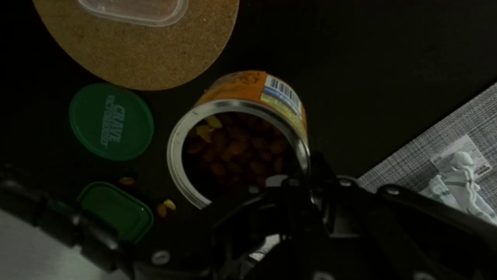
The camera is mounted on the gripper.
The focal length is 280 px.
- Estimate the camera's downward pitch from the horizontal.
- 64°
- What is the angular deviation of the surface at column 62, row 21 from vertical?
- 89°
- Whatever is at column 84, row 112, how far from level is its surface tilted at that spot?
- 1°
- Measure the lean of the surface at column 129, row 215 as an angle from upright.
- 89°
